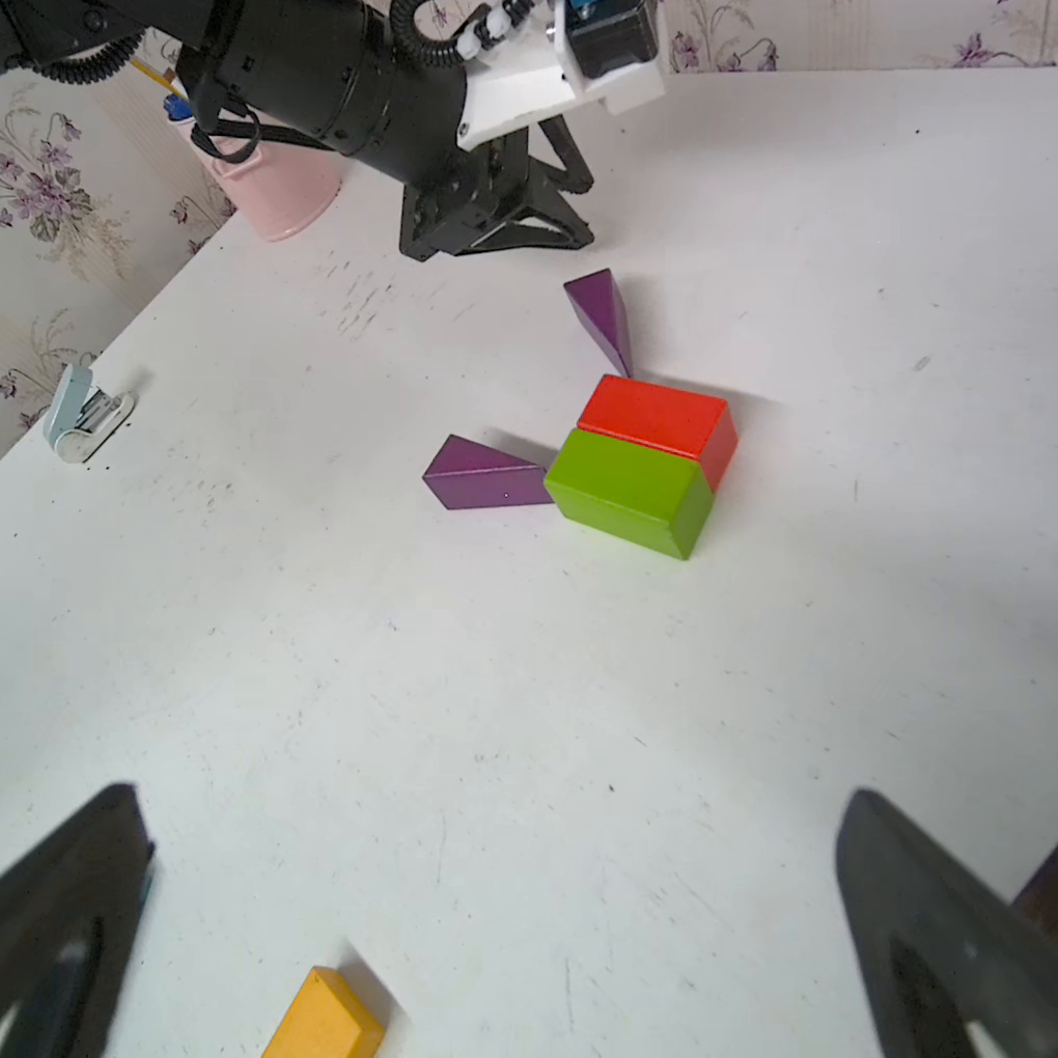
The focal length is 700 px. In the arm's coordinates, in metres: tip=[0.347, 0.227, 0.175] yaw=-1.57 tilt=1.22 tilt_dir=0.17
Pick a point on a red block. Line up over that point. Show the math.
Red block: pixel (669, 420)
Going straight down, the gripper lands at: (711, 976)
Gap right in the image ≈ 0.026 m (measured in the arm's xy plane; from this camera angle, the point appears left of the landing spot)
Gap up in the image ≈ 0.172 m
Image right, in the arm's axes = (cos(yaw), sin(yaw)) = (cos(-1.57), sin(-1.57)) = (0.001, -1.000)
Image up, in the arm's axes = (-sin(yaw), cos(yaw)) = (1.000, 0.001)
Move = gap right * image right + gap up * image up = 0.026 * (0.001, -1.000) + 0.172 * (1.000, 0.001) = (0.172, -0.026) m
New position = tip + move = (0.347, 0.227) + (0.172, -0.026) = (0.519, 0.201) m
Length of the move = sqrt(0.172^2 + (-0.026)^2) = 0.174 m
Lined up to begin with (within 0.02 m)? 0.174 >= 0.02, so no
